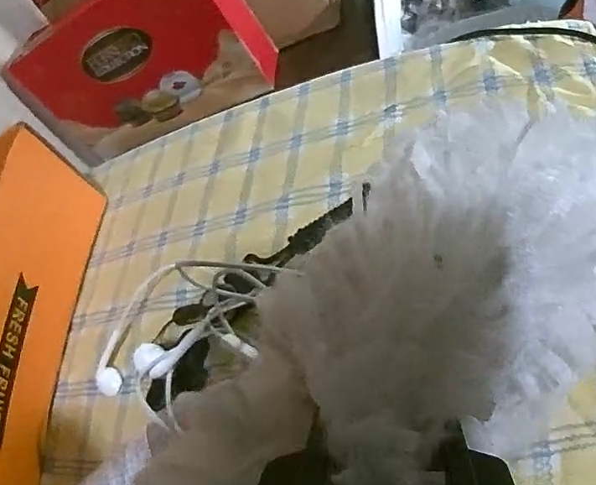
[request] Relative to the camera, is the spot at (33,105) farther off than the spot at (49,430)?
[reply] Yes.
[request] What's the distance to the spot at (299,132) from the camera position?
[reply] 30.2 centimetres.
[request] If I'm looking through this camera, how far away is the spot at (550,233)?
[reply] 10.3 centimetres.
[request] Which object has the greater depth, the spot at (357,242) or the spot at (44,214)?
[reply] The spot at (44,214).
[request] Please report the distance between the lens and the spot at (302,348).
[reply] 10.8 centimetres.
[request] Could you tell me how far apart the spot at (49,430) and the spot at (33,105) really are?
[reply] 57.8 centimetres.
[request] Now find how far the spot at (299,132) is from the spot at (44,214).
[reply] 17.1 centimetres.
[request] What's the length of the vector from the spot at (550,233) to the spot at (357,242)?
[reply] 4.4 centimetres.
